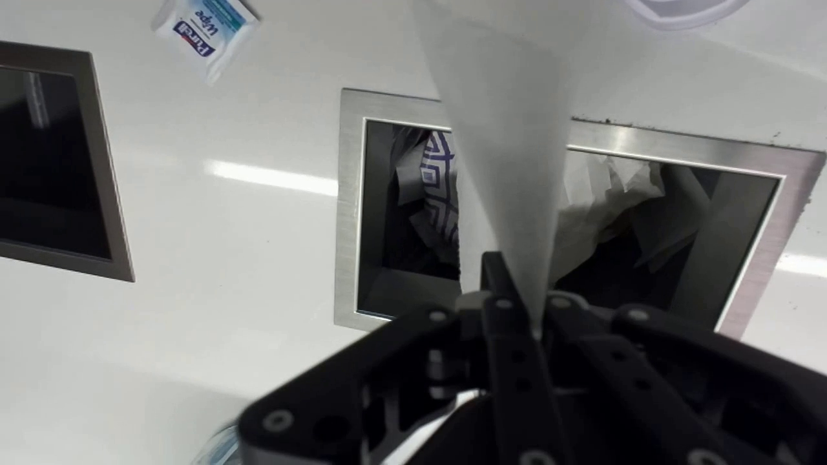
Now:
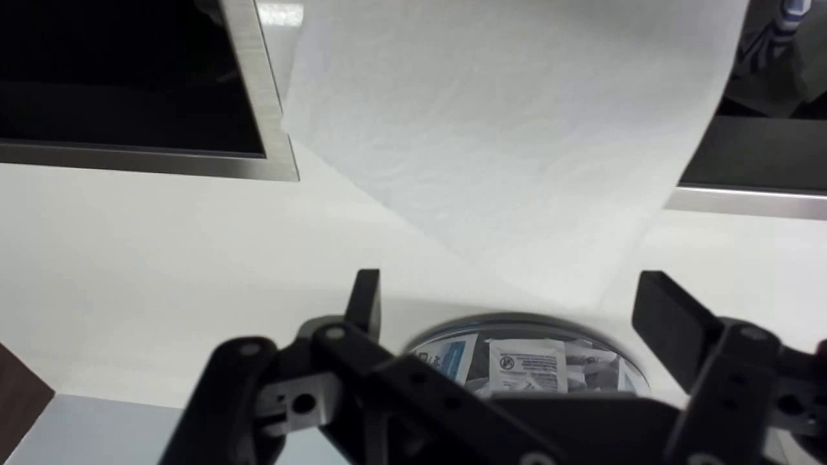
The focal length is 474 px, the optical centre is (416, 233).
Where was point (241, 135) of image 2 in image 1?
[102, 245]
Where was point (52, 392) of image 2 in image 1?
out of view
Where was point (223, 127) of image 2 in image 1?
[91, 238]
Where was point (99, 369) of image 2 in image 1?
out of view
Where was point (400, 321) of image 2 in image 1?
[211, 410]
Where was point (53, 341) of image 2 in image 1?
out of view
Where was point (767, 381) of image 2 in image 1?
on the gripper
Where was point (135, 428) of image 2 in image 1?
out of view
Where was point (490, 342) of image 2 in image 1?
hidden
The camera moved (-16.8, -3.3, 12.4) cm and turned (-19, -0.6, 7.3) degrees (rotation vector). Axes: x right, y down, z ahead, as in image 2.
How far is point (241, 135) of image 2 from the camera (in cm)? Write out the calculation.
In image 1: (102, 245)
Lens distortion: small
Corrected for the turn = (102, 245) rotated by (19, 0.6, -7.3) degrees = (93, 126)
Shift in x = 93 − 241 = -148 px
Pixels from centre = 93 − 416 = -323 px
Depth = (focal length × move right − pixels from centre × move ahead) ÷ shift = (474 × (-16.8) − (-323) × 12.4) ÷ (-148) = (-7963.2 − (-4005.2)) ÷ (-148) = -3958 ÷ (-148) = 26.7 cm
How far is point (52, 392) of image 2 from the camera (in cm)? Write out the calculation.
In image 1: out of view, so can't triangulate
Depth by eye ≈ 57.7 cm
